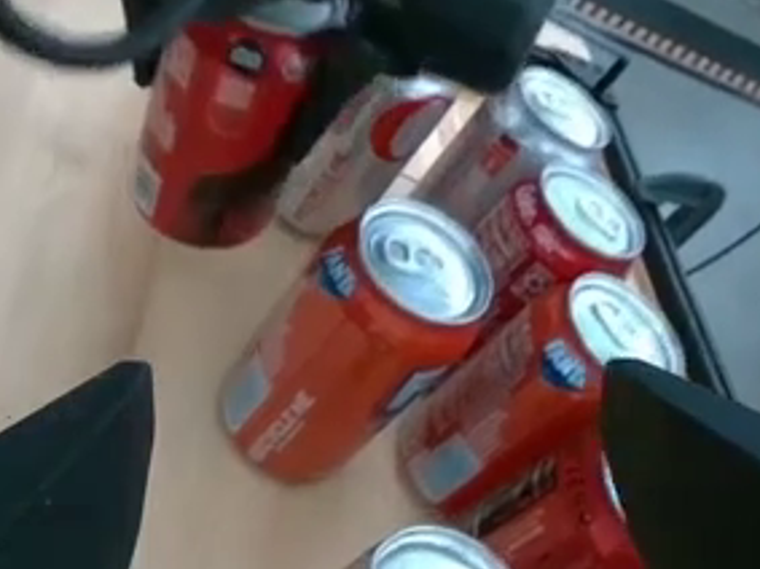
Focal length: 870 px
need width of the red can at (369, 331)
About 0.060 m across.

